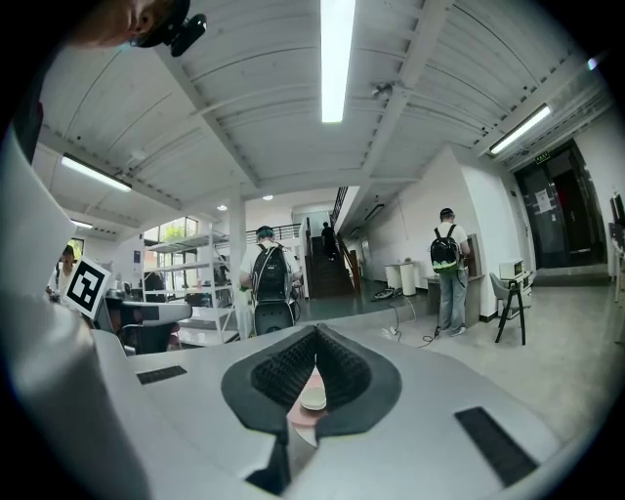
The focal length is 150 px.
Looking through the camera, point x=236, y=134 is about one hundred fifty-seven centimetres away.
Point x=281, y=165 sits two hundred forty-three centimetres from the camera.
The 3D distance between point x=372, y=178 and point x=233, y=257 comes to three hundred eleven centimetres.
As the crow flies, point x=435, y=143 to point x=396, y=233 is two hundred seventy-six centimetres.
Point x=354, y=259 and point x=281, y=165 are three hundred forty-five centimetres apart.
